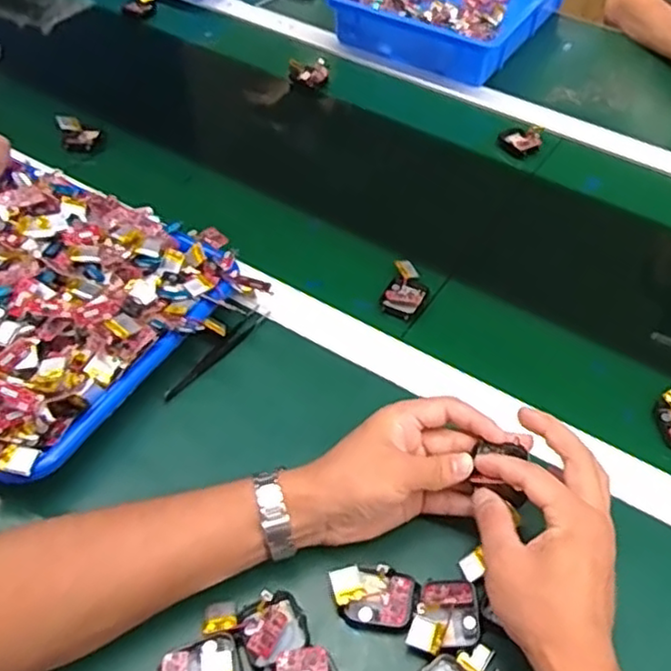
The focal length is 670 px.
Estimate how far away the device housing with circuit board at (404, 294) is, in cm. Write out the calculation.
Opposite edges: (409, 260), (388, 313)
Real size across the line of sight ≈ 5.2 cm
Apparent size = √((409 − 388)² + (313 − 260)²) = 57 px
Depth = focal length × real size ÷ apparent size = 670 × 5.2 ÷ 57 = 61.1 cm
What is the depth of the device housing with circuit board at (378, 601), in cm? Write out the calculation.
Opposite edges: (331, 590), (418, 590)
Real size across the line of sight ≈ 5.6 cm
Apparent size = 418 − 331 = 87 px
Depth = focal length × real size ÷ apparent size = 670 × 5.6 ÷ 87 = 43.1 cm
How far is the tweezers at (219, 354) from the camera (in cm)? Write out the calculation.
Opposite edges: (164, 400), (259, 312)
Real size across the line of sight ≈ 10.9 cm
Apparent size = √((259 − 164)² + (400 − 312)²) = 129 px
Depth = focal length × real size ÷ apparent size = 670 × 10.9 ÷ 129 = 56.6 cm
